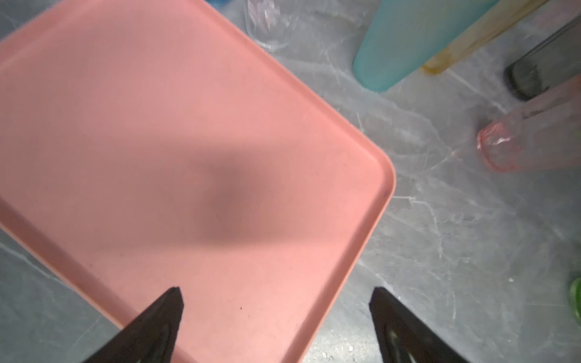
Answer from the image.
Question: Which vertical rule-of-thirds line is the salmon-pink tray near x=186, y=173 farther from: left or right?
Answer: Right.

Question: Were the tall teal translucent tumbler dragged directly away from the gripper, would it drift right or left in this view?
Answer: Right.

